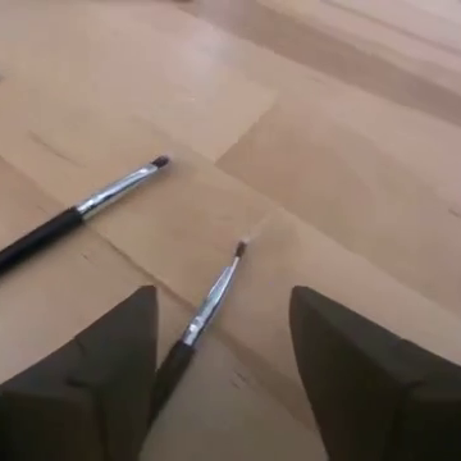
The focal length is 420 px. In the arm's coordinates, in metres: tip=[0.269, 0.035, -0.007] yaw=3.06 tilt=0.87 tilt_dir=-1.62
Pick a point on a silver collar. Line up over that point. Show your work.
Silver collar: at (118, 191)
Spot straight below the gripper: (225, 321)
Error right in the image ~ -0.035 m
Error up in the image ~ 0.045 m
Image right, in the arm's axes = (cos(yaw), sin(yaw)) = (cos(3.06), sin(3.06)) = (-0.997, 0.082)
Image up, in the arm's axes = (-sin(yaw), cos(yaw)) = (-0.082, -0.997)
Move = error right * image right + error up * image up = -0.035 * (-0.997, 0.082) + 0.045 * (-0.082, -0.997) = (0.031, -0.048) m
Goal = tip + move = (0.269, 0.035) + (0.031, -0.048) = (0.300, -0.013) m
Distance to move = sqrt(0.031**2 + (-0.048)**2) = 0.057 m
Lined up before moving (within 0.02 m)? 0.057 >= 0.02, so no
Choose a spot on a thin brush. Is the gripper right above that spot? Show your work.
Thin brush: at (211, 297)
Spot straight below the gripper: (225, 321)
Error right in the image ~ -0.004 m
Error up in the image ~ 0.007 m
Image right, in the arm's axes = (cos(yaw), sin(yaw)) = (cos(3.06), sin(3.06)) = (-0.997, 0.082)
Image up, in the arm's axes = (-sin(yaw), cos(yaw)) = (-0.082, -0.997)
Move = error right * image right + error up * image up = -0.004 * (-0.997, 0.082) + 0.007 * (-0.082, -0.997) = (0.003, -0.007) m
Goal = tip + move = (0.269, 0.035) + (0.003, -0.007) = (0.272, 0.028) m
Distance to move = sqrt(0.003**2 + (-0.007)**2) = 0.008 m
Lined up (within 0.02 m)? 0.008 < 0.02, so yes
